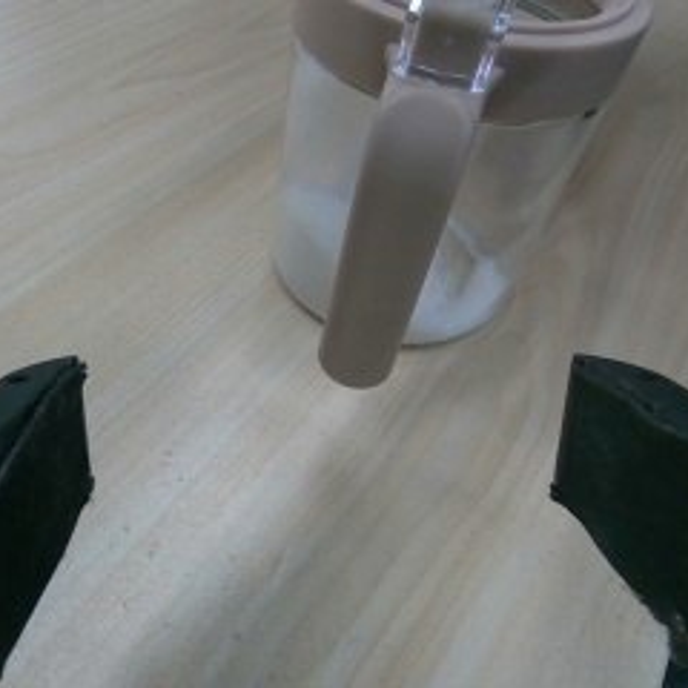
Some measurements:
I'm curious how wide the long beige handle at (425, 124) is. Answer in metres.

0.017 metres.

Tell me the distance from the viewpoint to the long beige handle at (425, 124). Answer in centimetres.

10.7 centimetres.

